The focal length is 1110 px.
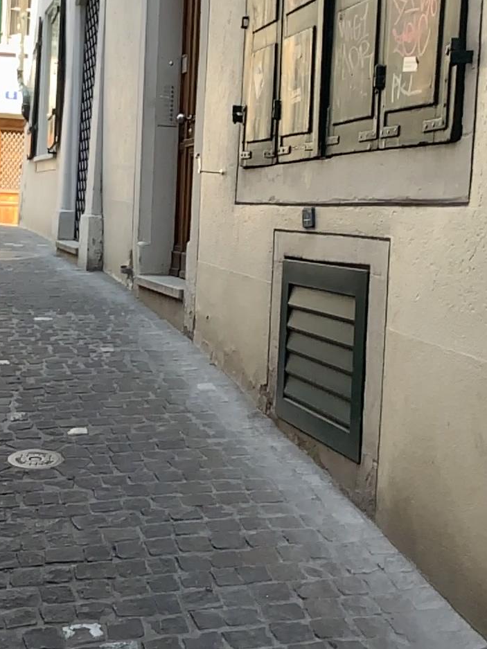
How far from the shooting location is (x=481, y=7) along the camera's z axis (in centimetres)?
281

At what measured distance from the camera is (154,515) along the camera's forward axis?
11.4 feet

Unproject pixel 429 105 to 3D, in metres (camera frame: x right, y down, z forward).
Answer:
(0.53, -0.62, 3.11)

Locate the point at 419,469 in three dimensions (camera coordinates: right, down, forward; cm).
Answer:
(49, 40, 318)

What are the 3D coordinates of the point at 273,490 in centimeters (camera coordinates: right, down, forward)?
(10, 54, 372)

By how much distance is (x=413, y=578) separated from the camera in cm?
313

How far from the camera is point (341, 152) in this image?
150 inches

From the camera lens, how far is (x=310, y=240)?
4087 millimetres

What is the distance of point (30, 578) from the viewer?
3024mm

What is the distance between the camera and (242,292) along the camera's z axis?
16.1ft

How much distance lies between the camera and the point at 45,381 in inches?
190

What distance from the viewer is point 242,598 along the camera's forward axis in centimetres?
297

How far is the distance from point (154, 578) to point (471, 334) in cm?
107
